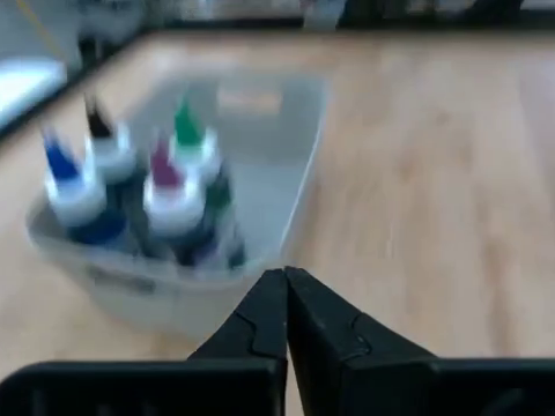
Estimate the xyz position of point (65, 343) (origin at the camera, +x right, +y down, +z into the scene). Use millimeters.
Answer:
(-133, 86, 223)

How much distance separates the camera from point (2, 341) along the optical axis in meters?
0.226

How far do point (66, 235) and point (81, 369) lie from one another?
18.9 cm

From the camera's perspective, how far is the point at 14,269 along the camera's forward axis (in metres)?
0.269

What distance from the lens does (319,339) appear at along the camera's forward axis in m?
0.071

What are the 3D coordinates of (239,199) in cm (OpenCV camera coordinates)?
(-3.1, -0.7, 30.6)

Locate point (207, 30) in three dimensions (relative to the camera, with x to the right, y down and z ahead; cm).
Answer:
(-11.6, -29.1, 60.9)

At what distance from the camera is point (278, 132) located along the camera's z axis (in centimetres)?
32.4

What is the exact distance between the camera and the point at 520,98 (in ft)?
1.279

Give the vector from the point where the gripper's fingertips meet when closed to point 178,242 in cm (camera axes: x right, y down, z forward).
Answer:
(-4.9, -0.4, 7.0)

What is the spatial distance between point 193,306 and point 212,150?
83mm

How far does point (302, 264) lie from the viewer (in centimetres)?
25.8

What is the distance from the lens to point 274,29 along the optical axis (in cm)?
58.0

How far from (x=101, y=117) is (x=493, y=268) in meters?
0.256

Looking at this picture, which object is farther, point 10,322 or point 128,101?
point 128,101

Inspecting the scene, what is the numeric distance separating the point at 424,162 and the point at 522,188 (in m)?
0.072

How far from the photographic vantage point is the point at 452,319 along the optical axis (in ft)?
0.729

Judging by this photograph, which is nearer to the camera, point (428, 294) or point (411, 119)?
point (428, 294)

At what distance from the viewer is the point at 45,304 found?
0.245 metres

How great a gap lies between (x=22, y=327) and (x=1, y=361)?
2.3 cm

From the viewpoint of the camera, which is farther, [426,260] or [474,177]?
[474,177]

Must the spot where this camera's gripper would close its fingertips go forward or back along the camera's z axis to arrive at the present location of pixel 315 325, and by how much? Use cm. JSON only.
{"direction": "back", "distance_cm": 3.6}

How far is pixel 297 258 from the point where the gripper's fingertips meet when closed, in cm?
15.3

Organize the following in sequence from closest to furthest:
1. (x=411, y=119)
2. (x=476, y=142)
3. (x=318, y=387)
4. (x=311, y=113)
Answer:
1. (x=318, y=387)
2. (x=311, y=113)
3. (x=476, y=142)
4. (x=411, y=119)

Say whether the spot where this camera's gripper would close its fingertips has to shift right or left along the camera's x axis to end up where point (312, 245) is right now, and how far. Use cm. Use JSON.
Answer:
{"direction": "right", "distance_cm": 2.4}

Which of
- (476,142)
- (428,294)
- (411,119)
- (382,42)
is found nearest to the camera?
(428,294)

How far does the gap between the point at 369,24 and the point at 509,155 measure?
0.321 metres
